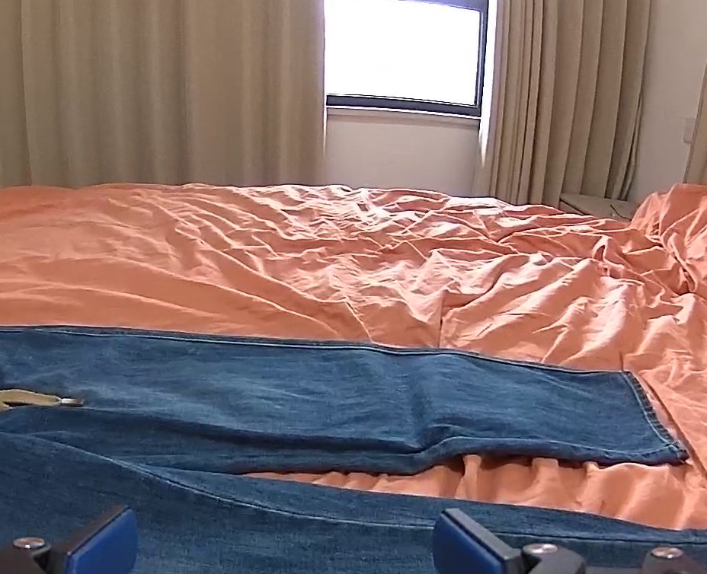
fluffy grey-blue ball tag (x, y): not in the image
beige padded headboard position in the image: not in this picture
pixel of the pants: (282, 553)
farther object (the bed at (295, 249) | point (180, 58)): point (180, 58)
